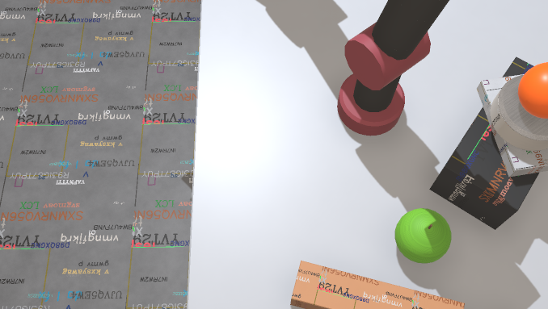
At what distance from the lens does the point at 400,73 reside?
25.23 inches

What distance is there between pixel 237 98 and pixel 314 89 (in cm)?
10.8

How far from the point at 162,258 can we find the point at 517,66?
37.11 inches

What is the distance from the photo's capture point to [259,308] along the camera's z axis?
0.664 meters

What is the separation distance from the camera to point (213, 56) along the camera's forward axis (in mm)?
813

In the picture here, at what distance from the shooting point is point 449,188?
0.693 meters

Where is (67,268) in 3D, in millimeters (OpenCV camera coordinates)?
(-496, 274, 1358)

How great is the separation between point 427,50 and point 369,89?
0.083m

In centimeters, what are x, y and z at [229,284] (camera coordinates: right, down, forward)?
(-5.3, 15.5, 67.5)

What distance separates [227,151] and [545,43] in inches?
19.14

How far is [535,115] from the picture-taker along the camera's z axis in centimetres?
60.9

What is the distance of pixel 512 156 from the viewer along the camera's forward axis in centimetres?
64.4

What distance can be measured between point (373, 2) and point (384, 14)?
0.290 m

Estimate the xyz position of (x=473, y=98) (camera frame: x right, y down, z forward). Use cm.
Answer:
(27.5, -7.7, 78.4)

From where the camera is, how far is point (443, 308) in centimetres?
62.6

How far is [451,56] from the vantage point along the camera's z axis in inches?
32.06

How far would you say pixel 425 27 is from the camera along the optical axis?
1.839 feet
